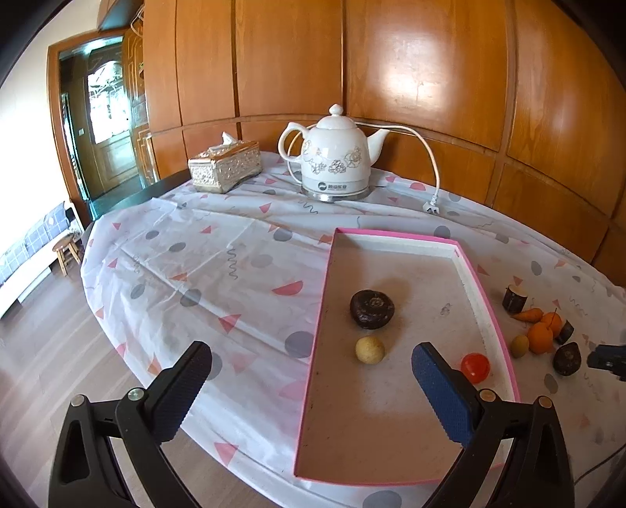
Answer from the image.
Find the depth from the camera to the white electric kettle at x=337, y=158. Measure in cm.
41.8 cm.
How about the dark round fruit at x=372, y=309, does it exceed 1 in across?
Yep.
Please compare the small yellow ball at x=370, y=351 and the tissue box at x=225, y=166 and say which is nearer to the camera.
The small yellow ball.
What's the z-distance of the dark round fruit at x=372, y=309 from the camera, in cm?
22.7 cm.
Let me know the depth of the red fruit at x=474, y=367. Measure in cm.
17.0 cm.
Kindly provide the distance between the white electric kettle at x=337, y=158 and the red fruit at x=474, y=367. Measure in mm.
404 mm.
